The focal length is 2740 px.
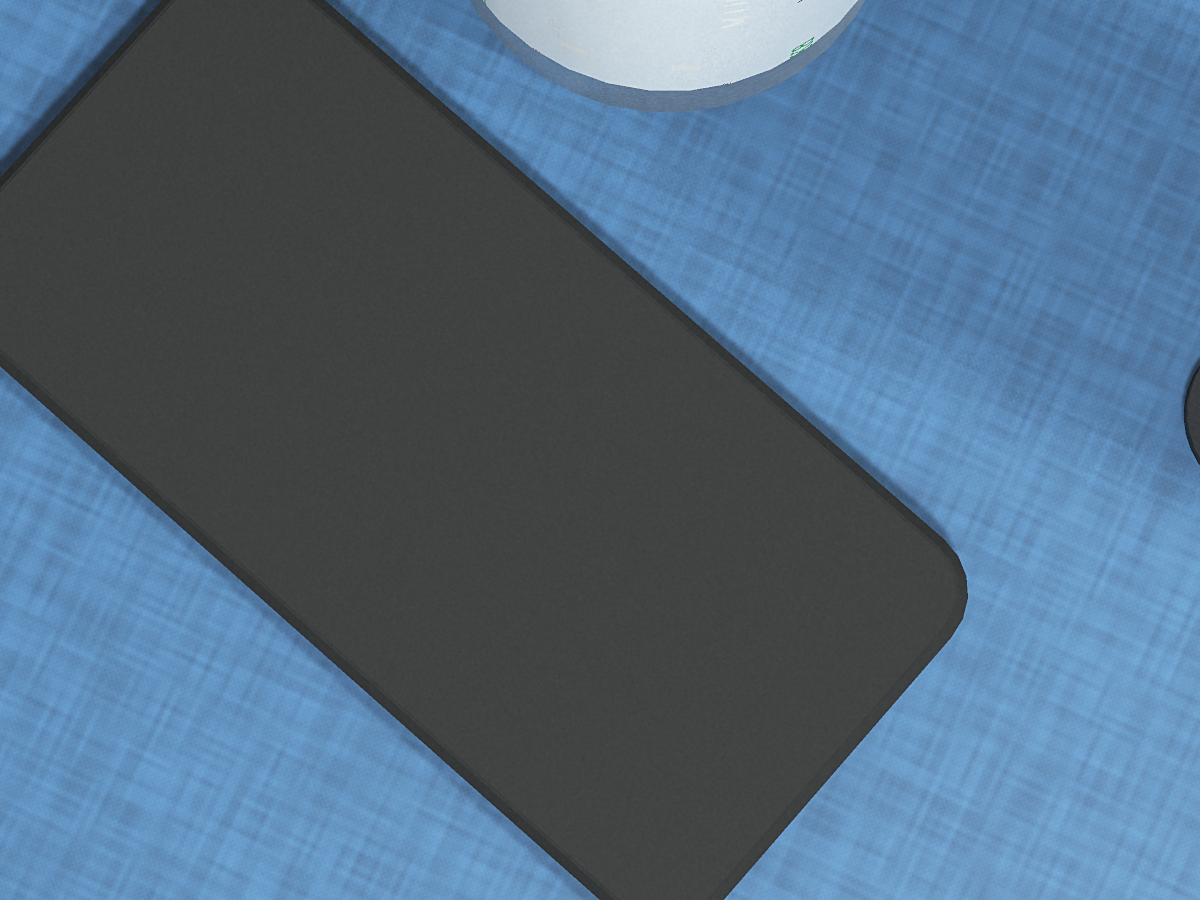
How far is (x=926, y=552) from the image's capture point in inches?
15.47

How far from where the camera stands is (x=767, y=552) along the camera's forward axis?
0.393 m

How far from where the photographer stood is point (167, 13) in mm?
400

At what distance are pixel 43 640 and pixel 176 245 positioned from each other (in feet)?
0.200

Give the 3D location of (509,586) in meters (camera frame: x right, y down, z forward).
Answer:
(-0.013, 0.020, 0.393)

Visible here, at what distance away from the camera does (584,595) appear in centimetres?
39.2

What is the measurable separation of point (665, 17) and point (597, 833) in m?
0.117

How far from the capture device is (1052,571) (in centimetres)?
40.1

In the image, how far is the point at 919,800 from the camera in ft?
1.305

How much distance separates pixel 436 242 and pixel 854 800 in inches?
3.99

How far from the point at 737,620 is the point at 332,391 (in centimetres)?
6.7

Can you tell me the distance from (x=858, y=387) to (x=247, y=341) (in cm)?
9.0

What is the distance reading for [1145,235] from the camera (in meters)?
0.405

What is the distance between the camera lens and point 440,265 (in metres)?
0.397

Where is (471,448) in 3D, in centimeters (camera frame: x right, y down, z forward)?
(-1.9, 0.0, 39.4)

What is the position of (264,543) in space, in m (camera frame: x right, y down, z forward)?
(-0.048, 0.013, 0.393)

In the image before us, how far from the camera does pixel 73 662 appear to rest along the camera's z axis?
15.74 inches

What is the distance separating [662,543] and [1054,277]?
0.071 metres
